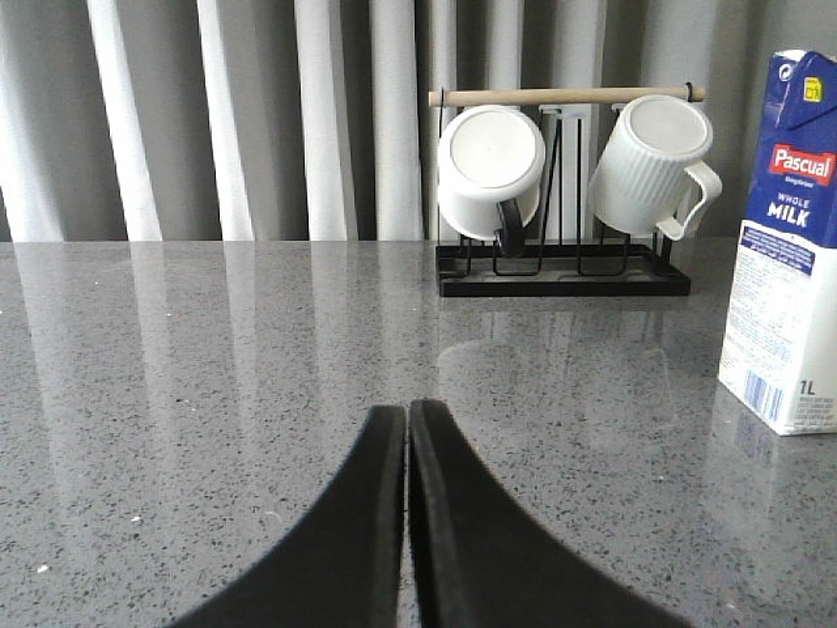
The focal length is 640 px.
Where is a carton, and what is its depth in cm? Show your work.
Location: (780, 339)
Edges: (778, 52), (778, 432)
Apparent span = 432 − 52 = 380 px
Real span ≈ 21.0 cm
Distance from the camera = focal length × real span ÷ apparent span = 640 × 21.0 ÷ 380 = 35.4 cm
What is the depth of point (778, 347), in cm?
36.1
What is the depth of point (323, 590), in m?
0.063
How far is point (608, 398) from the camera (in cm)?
40.0
